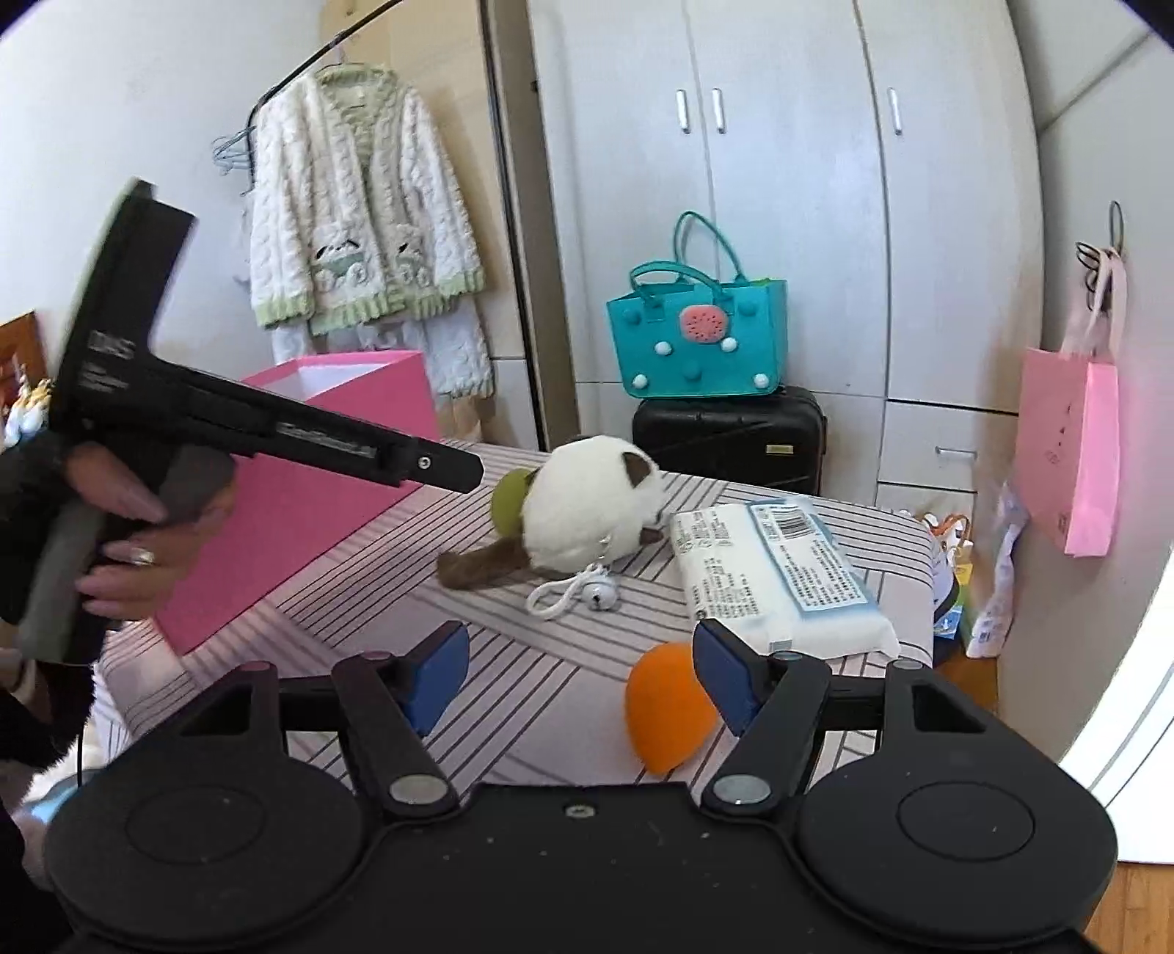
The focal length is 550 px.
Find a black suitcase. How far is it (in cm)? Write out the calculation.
Location: (729, 439)
Opposite edges: (634, 413), (826, 444)
Apparent size = sqrt((826 - 634)^2 + (444 - 413)^2) = 194 px
True size ≈ 35.5 cm
Distance from the camera = focal length * true size / apparent size = 550 * 35.5 / 194 = 100.6 cm
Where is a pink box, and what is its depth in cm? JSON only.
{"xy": [293, 505], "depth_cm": 34.3}
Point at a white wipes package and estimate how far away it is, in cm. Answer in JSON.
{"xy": [777, 579], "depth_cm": 26.5}
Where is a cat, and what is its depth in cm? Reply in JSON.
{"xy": [587, 505], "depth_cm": 29.3}
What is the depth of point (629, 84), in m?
0.880
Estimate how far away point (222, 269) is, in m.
1.304
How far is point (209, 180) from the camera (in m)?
1.144
